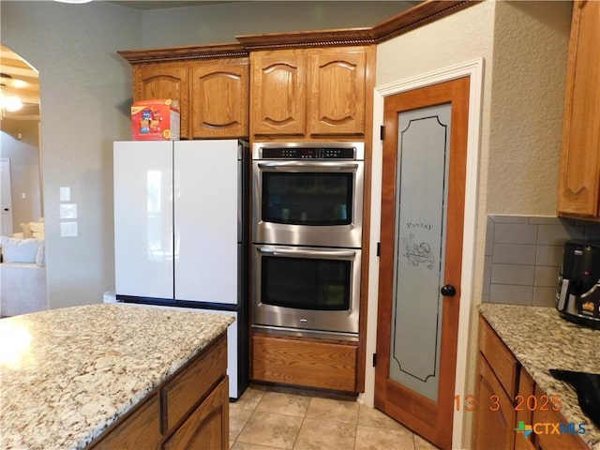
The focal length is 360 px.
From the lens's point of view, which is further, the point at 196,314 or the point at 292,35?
the point at 292,35

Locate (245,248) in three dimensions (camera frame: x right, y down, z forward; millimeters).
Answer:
(-372, 162, 2439)

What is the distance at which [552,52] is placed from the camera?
1643mm

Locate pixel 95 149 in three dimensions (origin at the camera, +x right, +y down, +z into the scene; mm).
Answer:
(-1653, -609, 2898)

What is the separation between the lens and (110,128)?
2.95 meters

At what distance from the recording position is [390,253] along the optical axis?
2.17m

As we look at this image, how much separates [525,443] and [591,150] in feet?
3.57

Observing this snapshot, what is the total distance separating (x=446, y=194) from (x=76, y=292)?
286 centimetres

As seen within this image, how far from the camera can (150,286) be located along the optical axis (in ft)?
7.96

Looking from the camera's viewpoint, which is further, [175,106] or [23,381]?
[175,106]

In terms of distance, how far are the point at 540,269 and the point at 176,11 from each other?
323 centimetres

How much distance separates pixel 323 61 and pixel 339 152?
23.3 inches

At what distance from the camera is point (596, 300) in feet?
4.60

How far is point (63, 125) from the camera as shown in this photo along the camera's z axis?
2.80 m

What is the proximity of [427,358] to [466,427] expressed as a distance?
362mm

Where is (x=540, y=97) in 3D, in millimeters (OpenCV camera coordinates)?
(1112, -592, 1661)

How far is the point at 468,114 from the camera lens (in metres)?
1.75

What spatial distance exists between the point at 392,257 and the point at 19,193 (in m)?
8.36

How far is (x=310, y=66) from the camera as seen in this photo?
7.55ft

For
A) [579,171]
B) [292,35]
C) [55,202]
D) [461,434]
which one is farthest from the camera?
[55,202]

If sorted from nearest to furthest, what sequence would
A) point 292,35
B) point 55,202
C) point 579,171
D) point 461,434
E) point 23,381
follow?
point 23,381 → point 579,171 → point 461,434 → point 292,35 → point 55,202

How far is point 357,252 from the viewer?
2.28 m

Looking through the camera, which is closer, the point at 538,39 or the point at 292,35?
the point at 538,39
